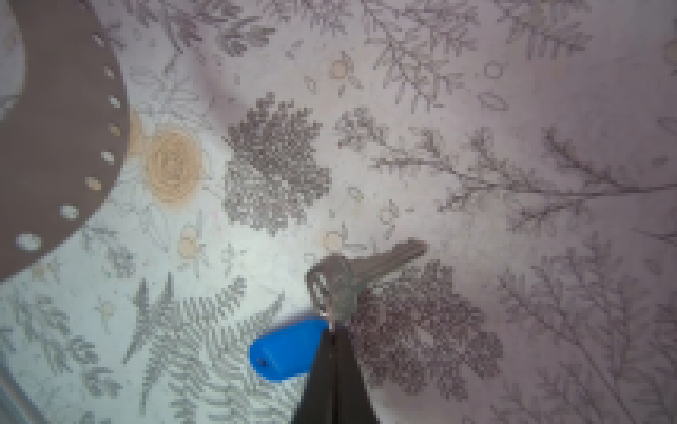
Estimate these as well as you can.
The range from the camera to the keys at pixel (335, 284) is 10.3 cm.
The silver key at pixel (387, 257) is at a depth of 10.2 cm.
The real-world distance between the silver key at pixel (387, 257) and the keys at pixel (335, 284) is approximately 2.5 cm.
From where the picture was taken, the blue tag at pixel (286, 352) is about 10.4 cm away.
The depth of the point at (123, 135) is 13.9 cm.
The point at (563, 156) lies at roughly 8.7 cm from the camera.
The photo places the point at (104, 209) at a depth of 14.1 cm.
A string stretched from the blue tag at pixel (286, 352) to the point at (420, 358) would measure 5.7 cm.
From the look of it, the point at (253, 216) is 11.7 cm from the camera.
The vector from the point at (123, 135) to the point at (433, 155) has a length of 17.1 cm.
